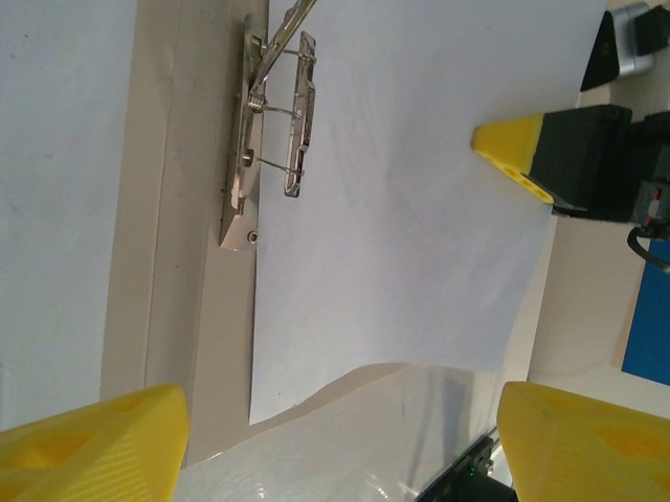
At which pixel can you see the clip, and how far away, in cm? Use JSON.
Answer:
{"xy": [299, 113], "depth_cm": 17.8}

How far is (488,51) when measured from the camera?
253mm

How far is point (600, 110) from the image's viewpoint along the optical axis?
0.765 ft

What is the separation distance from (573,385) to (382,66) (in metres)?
0.697

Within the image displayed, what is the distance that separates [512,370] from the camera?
63.5 centimetres

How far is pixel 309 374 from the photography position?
0.837 feet

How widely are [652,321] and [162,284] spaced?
2.458ft

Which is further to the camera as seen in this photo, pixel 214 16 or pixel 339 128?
pixel 339 128

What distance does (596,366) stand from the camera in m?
0.693

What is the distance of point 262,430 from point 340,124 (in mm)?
180

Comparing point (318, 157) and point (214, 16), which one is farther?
point (318, 157)

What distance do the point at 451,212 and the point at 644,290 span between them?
0.570 m

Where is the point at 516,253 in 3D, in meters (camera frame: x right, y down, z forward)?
(0.120, 0.002, 0.272)

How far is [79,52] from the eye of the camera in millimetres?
134

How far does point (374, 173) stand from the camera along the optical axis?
0.260m

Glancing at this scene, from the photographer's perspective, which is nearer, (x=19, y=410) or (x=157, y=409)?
(x=157, y=409)

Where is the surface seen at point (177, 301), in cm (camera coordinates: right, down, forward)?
(-6.8, 2.2, 17.7)

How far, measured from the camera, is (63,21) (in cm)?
12.9
